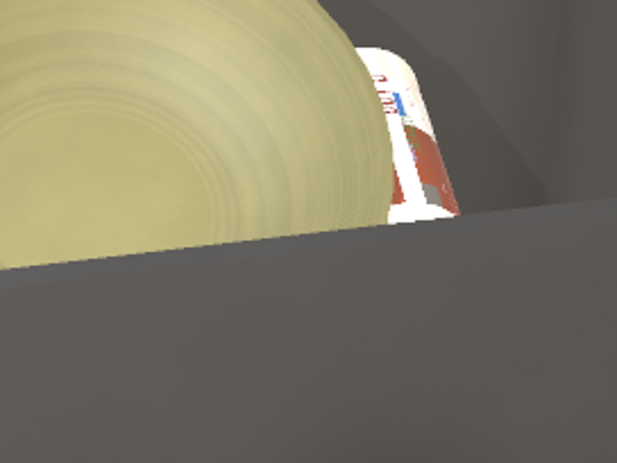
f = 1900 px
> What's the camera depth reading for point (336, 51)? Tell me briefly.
64.1 cm or so.
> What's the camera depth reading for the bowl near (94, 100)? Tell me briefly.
66.0 cm or so.
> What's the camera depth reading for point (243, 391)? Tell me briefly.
50.9 cm or so.
